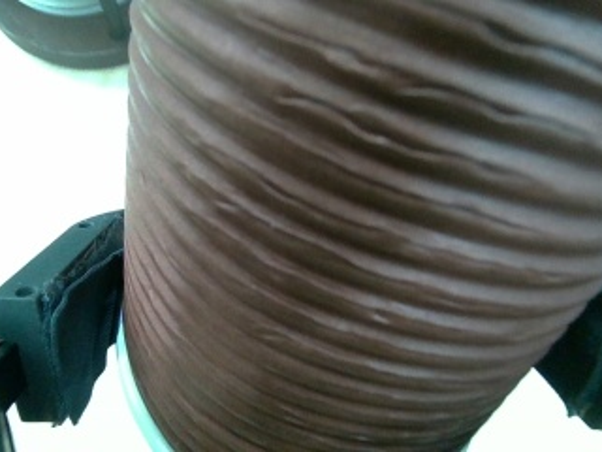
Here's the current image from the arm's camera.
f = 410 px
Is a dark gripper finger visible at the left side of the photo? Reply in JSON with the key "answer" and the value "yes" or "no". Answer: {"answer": "yes"}
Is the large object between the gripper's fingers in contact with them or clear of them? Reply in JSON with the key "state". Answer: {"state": "in contact"}
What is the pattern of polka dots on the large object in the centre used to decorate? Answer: The large central object has no polka dots; its surface is covered in wavy ridges.
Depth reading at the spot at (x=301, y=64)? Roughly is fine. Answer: around 4 cm
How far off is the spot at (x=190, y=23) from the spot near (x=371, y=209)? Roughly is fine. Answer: around 3 cm
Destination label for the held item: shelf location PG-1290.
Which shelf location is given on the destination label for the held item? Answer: The shelf location given is PG-1290.
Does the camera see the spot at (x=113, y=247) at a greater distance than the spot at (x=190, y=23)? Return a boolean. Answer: true
